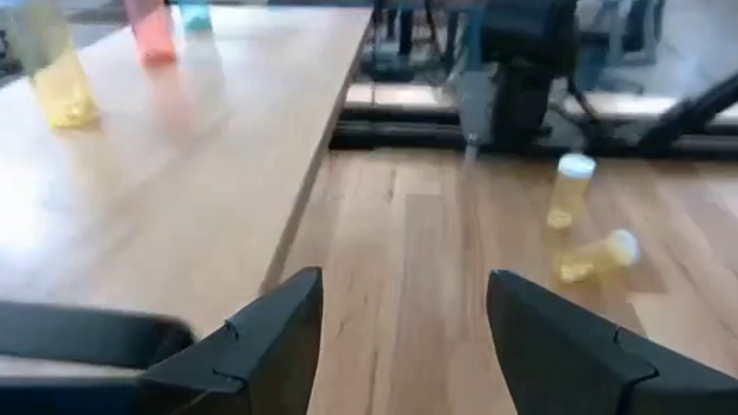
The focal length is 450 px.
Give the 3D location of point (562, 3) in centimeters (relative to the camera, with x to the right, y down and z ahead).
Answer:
(17.4, -18.4, 40.6)

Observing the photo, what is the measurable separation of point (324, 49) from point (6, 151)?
194 mm

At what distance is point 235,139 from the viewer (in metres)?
0.207

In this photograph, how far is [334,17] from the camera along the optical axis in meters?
0.384

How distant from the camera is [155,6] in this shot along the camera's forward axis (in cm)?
28.0

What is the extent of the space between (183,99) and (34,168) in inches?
3.19

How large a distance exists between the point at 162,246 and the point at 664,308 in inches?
12.62

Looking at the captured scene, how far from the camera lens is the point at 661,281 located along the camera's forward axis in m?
0.328

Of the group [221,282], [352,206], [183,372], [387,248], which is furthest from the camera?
[352,206]

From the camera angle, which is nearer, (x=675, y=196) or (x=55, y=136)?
(x=55, y=136)

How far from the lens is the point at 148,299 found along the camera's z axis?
0.418 ft

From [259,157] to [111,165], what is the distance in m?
0.061

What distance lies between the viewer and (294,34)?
34.4 centimetres

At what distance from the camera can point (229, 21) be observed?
0.374m

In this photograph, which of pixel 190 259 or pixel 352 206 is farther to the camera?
pixel 352 206

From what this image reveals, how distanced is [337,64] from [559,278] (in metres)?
0.219

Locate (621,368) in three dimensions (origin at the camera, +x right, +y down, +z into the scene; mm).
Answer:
(35, 22, 62)

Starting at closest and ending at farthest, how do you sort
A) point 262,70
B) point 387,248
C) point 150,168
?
1. point 150,168
2. point 262,70
3. point 387,248

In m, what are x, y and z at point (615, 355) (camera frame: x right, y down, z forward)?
(0.036, 0.021, 0.065)

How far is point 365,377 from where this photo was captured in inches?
10.47

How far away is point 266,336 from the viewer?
7.0cm

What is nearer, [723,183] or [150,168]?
[150,168]

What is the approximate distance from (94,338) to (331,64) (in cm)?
24.1
